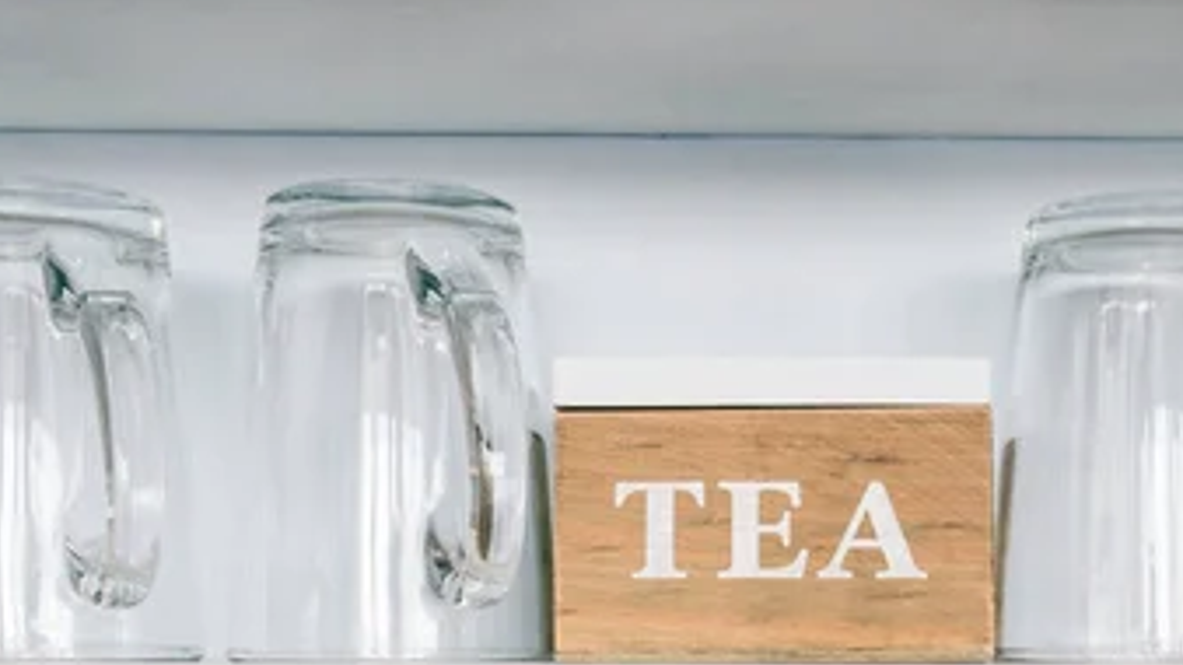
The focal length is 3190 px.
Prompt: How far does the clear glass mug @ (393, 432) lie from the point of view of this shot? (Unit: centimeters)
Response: 87.9 centimetres

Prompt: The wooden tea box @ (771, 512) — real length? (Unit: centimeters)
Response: 11.4 centimetres

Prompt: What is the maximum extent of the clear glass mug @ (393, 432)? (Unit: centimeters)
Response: 13.0 centimetres

